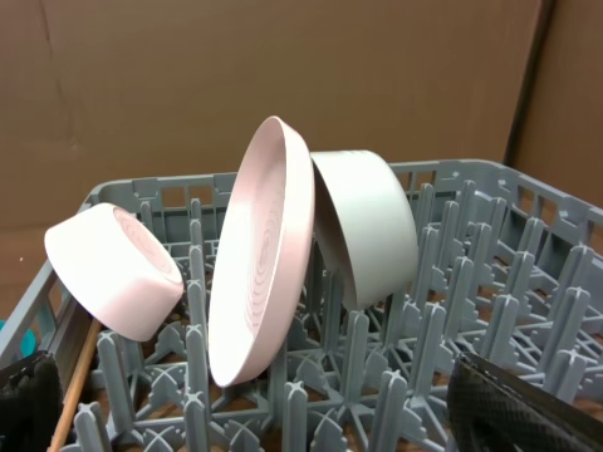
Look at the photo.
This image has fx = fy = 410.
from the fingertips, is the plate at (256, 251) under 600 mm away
yes

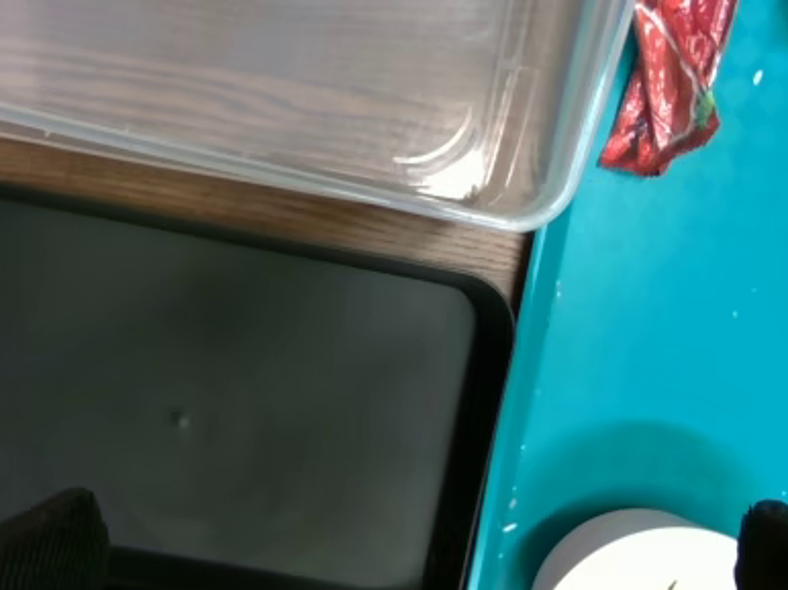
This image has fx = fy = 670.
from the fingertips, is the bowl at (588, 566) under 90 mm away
no

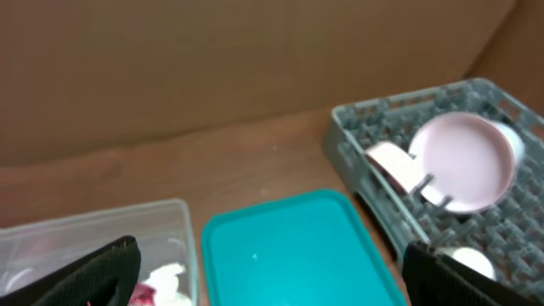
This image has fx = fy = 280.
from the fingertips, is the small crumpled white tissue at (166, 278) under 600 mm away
yes

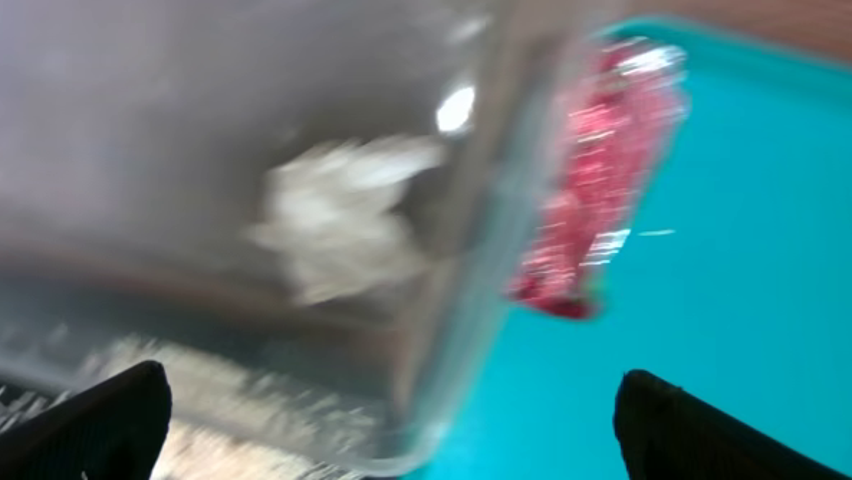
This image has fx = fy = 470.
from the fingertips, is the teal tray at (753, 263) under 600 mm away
yes

